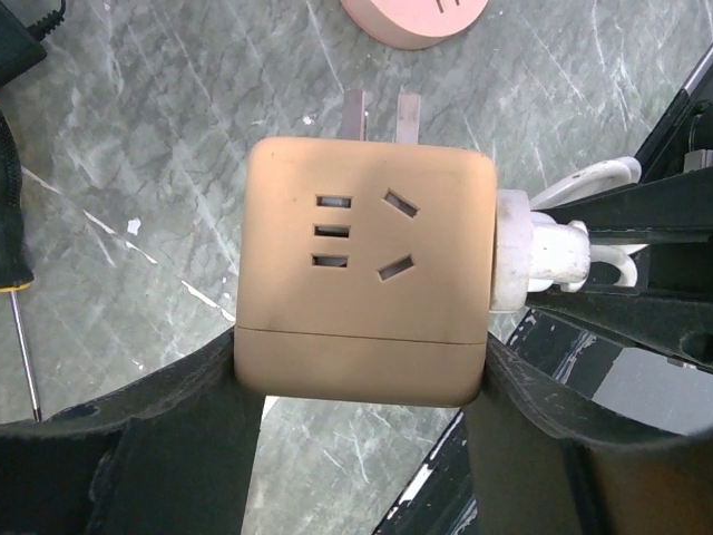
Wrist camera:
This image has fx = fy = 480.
### Which of the tan socket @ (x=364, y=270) or the pink adapter leaves more empty space between itself and the bottom of the image? Return JSON.
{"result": "the pink adapter"}

### Assuming the tan socket and the pink adapter were identical in real size, which would cover more pixels, the tan socket or the pink adapter? Return JSON.
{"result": "the tan socket"}

### If someone said the pink adapter is nearer the camera than the tan socket, would they be wrong or right? Return JSON.
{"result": "wrong"}

### If a gradient fades the image to black at its top edge, which of the pink adapter or the tan socket would be dimmed more? Return JSON.
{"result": "the pink adapter"}

